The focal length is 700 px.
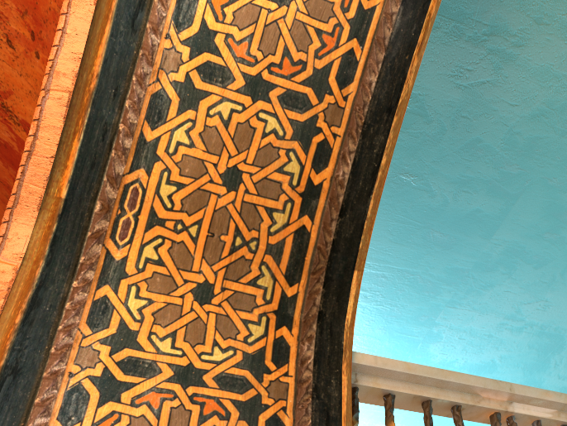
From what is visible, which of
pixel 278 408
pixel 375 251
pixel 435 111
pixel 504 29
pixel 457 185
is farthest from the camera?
pixel 375 251

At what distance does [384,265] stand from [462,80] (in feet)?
4.23

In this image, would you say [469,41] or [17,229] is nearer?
[17,229]

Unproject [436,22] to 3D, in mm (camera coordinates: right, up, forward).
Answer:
(679, 875, 3281)

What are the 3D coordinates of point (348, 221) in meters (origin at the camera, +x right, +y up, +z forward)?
(0.25, -0.03, 2.87)

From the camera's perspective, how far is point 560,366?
15.9ft

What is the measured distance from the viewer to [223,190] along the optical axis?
2.80 meters

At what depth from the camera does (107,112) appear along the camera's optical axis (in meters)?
2.75

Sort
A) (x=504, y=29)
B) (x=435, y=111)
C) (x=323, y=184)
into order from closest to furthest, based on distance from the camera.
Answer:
(x=323, y=184)
(x=504, y=29)
(x=435, y=111)

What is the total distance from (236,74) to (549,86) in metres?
1.59

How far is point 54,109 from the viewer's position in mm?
2692

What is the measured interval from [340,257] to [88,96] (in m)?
1.04

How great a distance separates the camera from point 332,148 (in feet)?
9.41

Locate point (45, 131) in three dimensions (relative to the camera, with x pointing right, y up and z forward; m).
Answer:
(-0.77, 0.26, 2.69)

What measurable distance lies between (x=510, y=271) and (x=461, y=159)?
952 mm

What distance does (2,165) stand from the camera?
188 inches

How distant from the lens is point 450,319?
4.55 m

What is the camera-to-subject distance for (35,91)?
428 centimetres

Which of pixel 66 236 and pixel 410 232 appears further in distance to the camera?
pixel 410 232

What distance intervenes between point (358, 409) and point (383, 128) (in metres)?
1.12

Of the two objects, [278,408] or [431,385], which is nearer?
[278,408]

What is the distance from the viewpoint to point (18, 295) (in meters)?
2.51

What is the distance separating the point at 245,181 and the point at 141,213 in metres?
0.38
